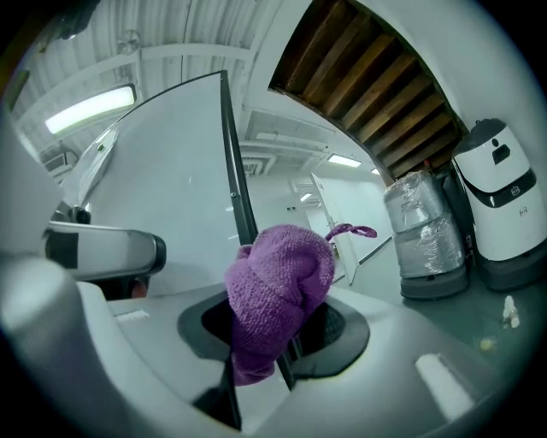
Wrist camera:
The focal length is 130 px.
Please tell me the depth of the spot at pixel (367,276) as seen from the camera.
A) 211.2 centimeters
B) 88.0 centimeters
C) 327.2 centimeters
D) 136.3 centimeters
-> A)
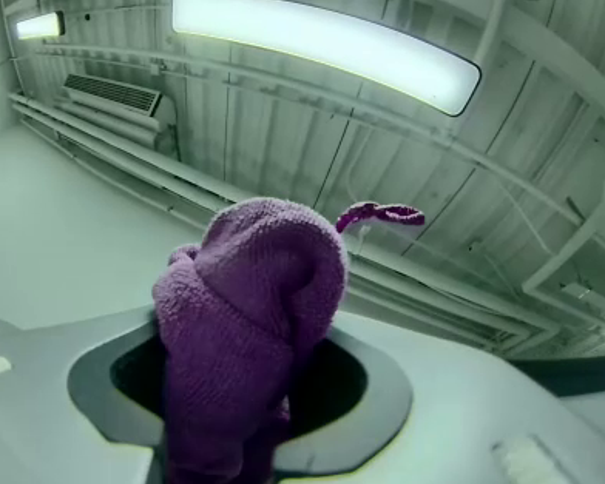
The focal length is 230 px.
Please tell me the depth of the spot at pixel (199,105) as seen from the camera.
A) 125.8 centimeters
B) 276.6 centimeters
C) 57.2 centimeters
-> A)
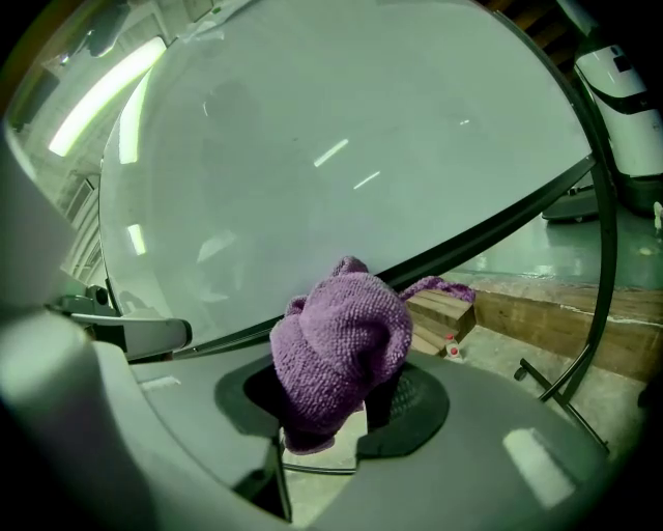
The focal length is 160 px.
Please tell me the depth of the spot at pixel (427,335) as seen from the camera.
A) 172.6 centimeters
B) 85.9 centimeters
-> B)
